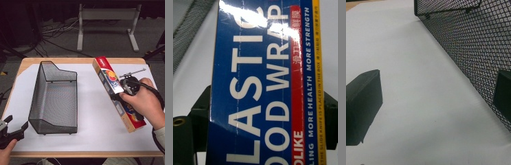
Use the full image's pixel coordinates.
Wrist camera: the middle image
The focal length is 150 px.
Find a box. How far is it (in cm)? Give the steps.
Pixel: (264, 85)
Opposite edges: (211, 82), (321, 82)
Apparent span = 321 − 211 = 110 px
Physical span ≈ 5.2 cm
Distance = focal length × physical span / apparent span = 150 × 5.2 / 110 = 7.1 cm
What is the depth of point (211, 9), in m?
0.300
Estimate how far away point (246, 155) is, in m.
0.066
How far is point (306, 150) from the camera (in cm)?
6.4
